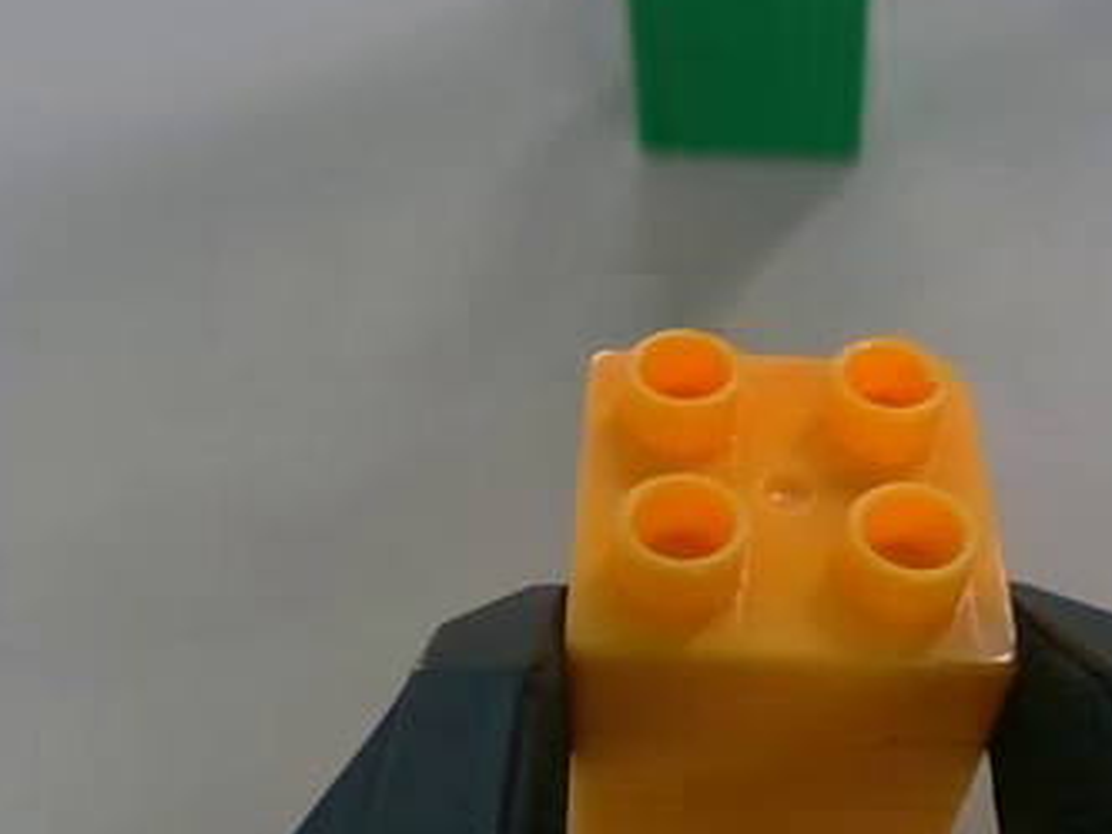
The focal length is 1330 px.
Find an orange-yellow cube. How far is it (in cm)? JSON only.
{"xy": [792, 641], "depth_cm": 9.0}
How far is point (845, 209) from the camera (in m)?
0.175
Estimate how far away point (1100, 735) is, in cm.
7.8
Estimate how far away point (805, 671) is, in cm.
9.0
